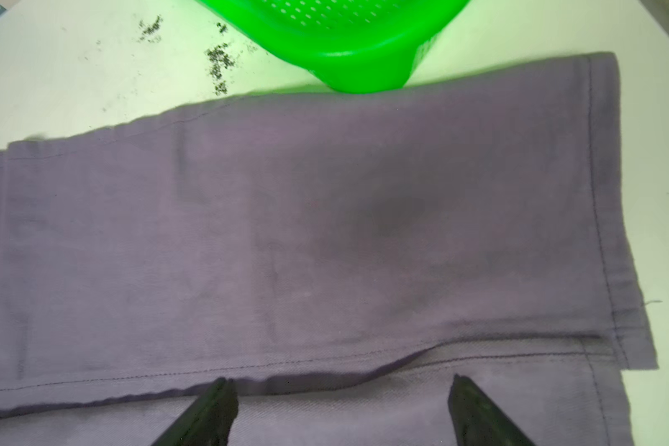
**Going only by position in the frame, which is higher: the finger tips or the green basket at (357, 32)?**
the green basket at (357, 32)

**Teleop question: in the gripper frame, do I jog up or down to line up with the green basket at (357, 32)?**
up

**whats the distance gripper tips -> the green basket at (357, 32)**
5.1 inches

